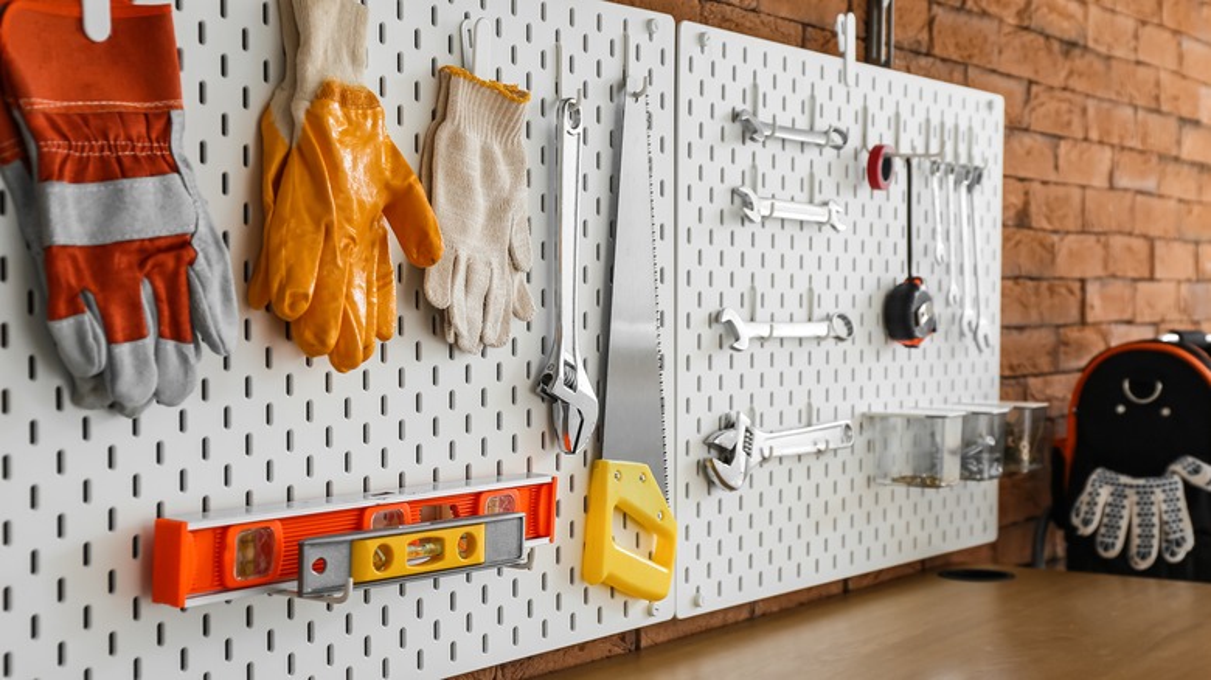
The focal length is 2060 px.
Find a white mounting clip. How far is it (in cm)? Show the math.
Position in the image: (846, 45)
Opposite edges: (845, 13), (848, 86)
Size in the image = √((848 − 845)² + (86 − 13)²) = 73 px
Actual size ≈ 7.7 cm
Distance from the camera = focal length × actual size ÷ size in the image = 2060 × 7.7 ÷ 73 = 217.3 cm
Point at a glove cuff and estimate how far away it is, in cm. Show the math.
Position in the image: (485, 106)
Opposite edges: (441, 69), (522, 126)
Size in the image = √((522 − 441)² + (126 − 69)²) = 99 px
Actual size ≈ 8.4 cm
Distance from the camera = focal length × actual size ÷ size in the image = 2060 × 8.4 ÷ 99 = 174.8 cm
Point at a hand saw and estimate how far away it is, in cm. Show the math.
Position in the image: (631, 387)
Opposite edges: (631, 592), (635, 89)
Size in the image = √((635 − 631)² + (592 − 89)²) = 503 px
Actual size ≈ 46.1 cm
Distance from the camera = focal length × actual size ÷ size in the image = 2060 × 46.1 ÷ 503 = 188.8 cm
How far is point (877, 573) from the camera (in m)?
2.31
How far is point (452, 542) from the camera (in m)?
1.67
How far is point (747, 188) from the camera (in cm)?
202.5
